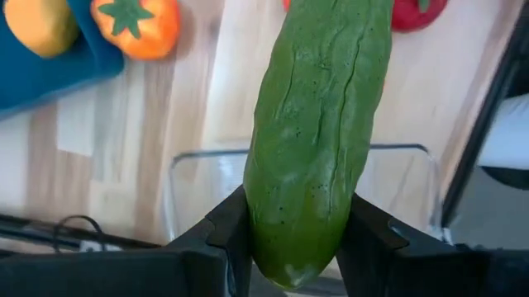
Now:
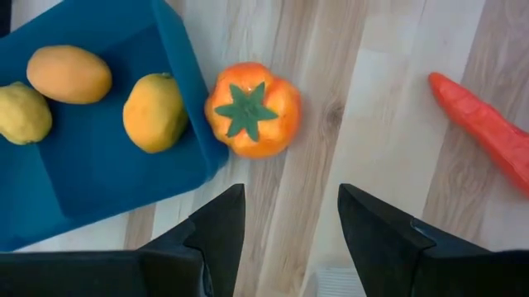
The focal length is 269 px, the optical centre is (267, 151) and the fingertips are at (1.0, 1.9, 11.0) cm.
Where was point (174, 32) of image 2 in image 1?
out of view
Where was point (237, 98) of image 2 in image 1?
out of view
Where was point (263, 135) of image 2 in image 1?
[144, 33]
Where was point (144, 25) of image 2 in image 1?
out of view
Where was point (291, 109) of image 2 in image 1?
[168, 12]
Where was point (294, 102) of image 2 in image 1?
[171, 7]
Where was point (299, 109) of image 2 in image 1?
[178, 15]
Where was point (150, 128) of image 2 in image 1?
[38, 29]
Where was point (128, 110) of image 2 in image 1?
[10, 7]
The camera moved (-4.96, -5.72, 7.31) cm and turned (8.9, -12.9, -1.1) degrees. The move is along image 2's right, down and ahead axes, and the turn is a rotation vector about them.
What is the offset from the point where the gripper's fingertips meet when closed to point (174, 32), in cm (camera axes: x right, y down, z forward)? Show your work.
Match in image 1: out of view, so can't triangulate
Estimated depth ≈ 23.3 cm
Right of the camera = (x − centre x) × depth / focal length = (174 − 267) × 23.3 / 269 = -8.1 cm
Down from the camera = (y − centre y) × depth / focal length = (32 − 151) × 23.3 / 269 = -10.3 cm
From the fingertips = (right, down, depth) − fingertips = (-8.1, -10.3, 23.3) − (1.0, 1.9, 11.0) = (-9.1, -12.2, 12.3) cm
Between the fingers? no
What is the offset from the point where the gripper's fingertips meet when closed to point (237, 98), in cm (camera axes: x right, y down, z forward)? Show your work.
Match in image 1: out of view, so can't triangulate
Estimated depth ≈ 20.1 cm
Right of the camera = (x − centre x) × depth / focal length = (237 − 267) × 20.1 / 269 = -2.2 cm
Down from the camera = (y − centre y) × depth / focal length = (98 − 151) × 20.1 / 269 = -4.0 cm
From the fingertips = (right, down, depth) − fingertips = (-2.2, -4.0, 20.1) − (1.0, 1.9, 11.0) = (-3.2, -5.9, 9.1) cm
Between the fingers? no
